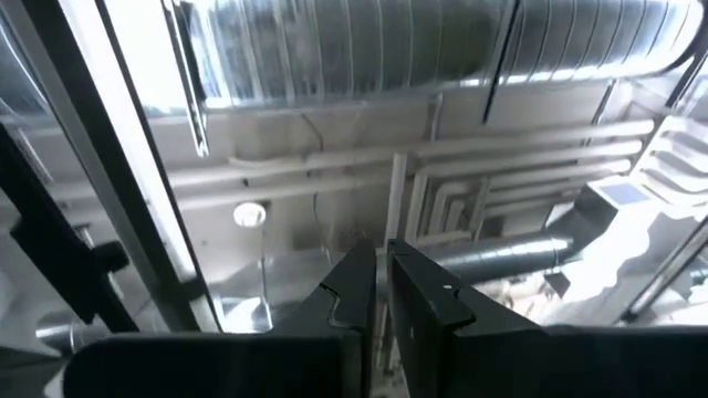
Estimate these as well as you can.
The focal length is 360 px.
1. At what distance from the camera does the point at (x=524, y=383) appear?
0.04 m
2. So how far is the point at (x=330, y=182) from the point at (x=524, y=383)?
1.36 m
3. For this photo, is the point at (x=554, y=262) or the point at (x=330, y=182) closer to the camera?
The point at (x=330, y=182)
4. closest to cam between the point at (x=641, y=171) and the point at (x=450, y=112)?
The point at (x=450, y=112)
